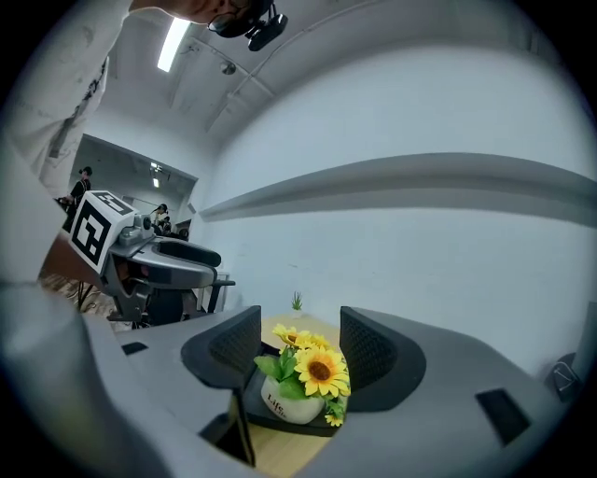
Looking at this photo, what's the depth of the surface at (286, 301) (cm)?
Roughly 83.7 cm

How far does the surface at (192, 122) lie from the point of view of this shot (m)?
Roughly 2.060 m

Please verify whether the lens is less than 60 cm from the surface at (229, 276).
No

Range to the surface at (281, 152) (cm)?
Roughly 95.8 cm

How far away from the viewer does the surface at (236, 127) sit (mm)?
Roughly 2224 mm

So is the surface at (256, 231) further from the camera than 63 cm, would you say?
Yes

